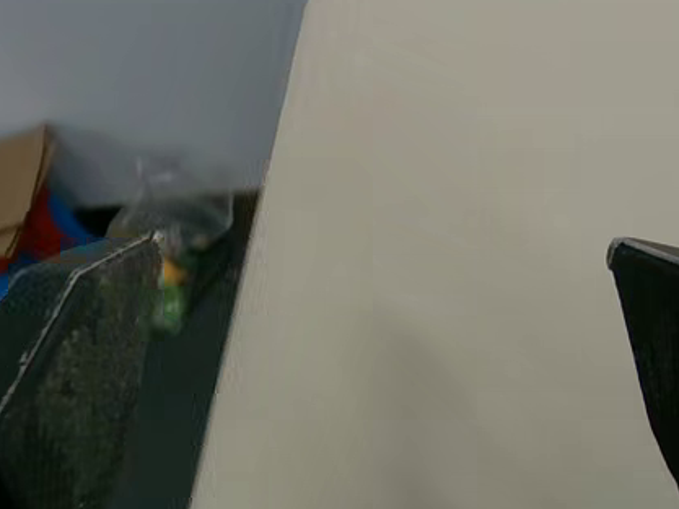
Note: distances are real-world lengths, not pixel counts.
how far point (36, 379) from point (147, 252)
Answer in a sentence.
As the crow flies, point (36, 379) to point (147, 252) is 4.0 cm.
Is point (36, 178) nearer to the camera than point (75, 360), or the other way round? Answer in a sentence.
Looking at point (75, 360) and point (36, 178), what sits nearer the lens is point (75, 360).
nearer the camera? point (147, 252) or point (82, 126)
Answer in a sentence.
Of point (147, 252) and point (82, 126), the one in front from the camera's view is point (147, 252).
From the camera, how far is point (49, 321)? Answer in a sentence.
The distance from the camera to point (49, 321) is 6.6 cm.
